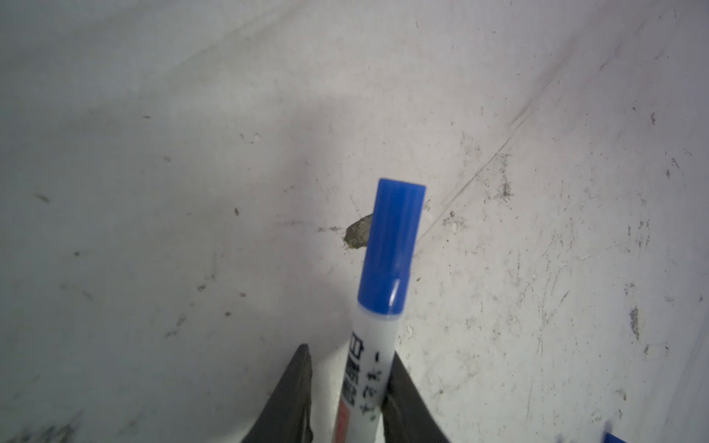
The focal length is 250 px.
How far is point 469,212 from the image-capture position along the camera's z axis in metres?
0.13

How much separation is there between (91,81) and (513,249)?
0.20 metres

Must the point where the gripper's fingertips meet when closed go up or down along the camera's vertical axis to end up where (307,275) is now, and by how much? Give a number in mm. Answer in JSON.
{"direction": "up", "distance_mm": 29}

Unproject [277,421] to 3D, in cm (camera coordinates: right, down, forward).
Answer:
(-1.7, 4.7, 6.2)

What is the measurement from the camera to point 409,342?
0.12m

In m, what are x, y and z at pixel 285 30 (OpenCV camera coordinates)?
(-0.024, -0.068, 0.097)

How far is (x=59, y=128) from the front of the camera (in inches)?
2.83

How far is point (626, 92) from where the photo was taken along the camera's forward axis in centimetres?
20.6

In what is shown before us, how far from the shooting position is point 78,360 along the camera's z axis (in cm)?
7.3

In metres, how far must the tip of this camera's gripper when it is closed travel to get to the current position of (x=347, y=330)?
0.01

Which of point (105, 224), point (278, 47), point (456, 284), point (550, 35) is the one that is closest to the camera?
point (105, 224)

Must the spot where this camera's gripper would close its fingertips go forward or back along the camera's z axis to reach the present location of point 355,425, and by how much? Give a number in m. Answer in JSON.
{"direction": "back", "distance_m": 0.017}

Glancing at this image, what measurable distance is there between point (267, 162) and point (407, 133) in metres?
0.07

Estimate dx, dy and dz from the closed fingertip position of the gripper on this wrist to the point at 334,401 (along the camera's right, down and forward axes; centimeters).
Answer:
(-0.5, 2.0, 1.0)

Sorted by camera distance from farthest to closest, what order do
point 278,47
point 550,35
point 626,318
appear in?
1. point 626,318
2. point 550,35
3. point 278,47

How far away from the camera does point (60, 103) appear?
0.236 feet

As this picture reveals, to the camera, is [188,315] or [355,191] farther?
[355,191]

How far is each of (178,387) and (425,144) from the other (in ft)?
0.44

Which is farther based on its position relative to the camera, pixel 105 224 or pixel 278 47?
pixel 278 47

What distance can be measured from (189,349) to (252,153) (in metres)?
0.07

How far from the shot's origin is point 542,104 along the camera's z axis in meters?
0.16

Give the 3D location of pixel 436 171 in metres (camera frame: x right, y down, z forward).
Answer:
(0.044, -0.022, 0.125)

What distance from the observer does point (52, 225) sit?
71 mm

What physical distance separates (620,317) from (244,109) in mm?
297

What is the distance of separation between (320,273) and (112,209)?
0.07m

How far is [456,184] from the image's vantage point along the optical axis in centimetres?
13.1

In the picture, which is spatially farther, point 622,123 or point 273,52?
point 622,123
